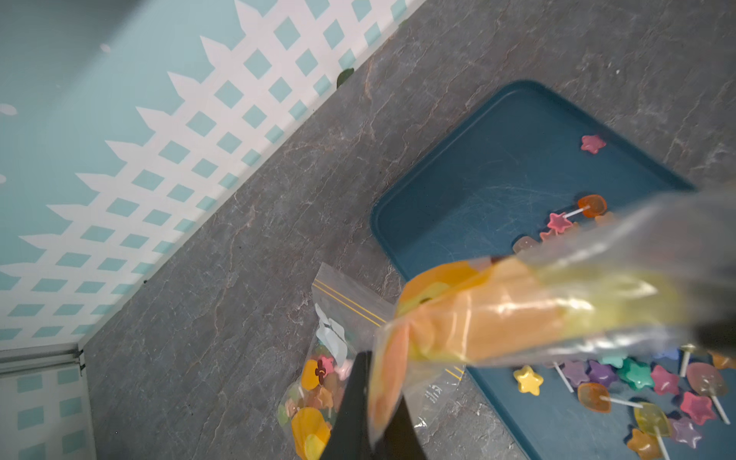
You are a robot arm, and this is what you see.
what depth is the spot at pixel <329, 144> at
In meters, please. About 0.419 m.
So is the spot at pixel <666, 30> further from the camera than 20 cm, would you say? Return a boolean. True
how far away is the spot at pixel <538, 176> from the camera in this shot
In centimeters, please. About 30.0 cm.
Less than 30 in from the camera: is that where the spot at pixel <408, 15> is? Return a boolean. True
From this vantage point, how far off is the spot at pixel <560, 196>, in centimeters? About 28.7 cm.
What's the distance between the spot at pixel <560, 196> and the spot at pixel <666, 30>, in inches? About 8.8 in.
